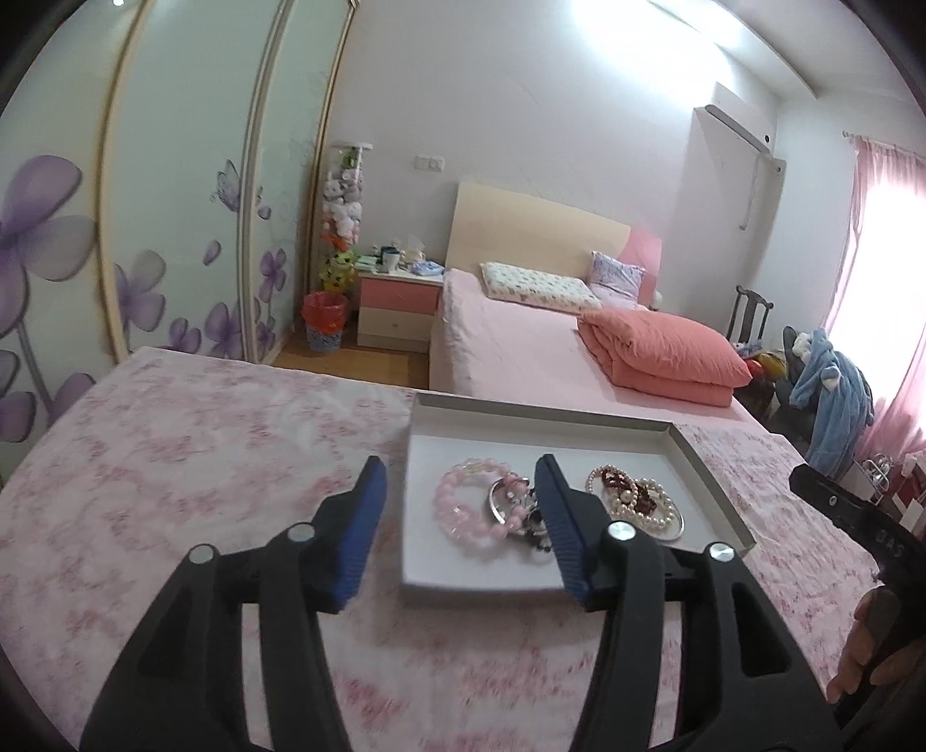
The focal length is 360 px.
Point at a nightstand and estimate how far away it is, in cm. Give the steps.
Location: (400, 301)
Edge pixels: (394, 349), (401, 270)
Span in pixels = sqrt((401 - 394)**2 + (349 - 270)**2) = 79 px
Physical span ~ 46.9 cm
Depth = focal length * physical span / span in pixels = 360 * 46.9 / 79 = 213.7 cm
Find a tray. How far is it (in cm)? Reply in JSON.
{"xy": [451, 429], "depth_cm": 36.5}
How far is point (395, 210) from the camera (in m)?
2.026
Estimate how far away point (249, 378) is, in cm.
37.6
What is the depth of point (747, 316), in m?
2.045
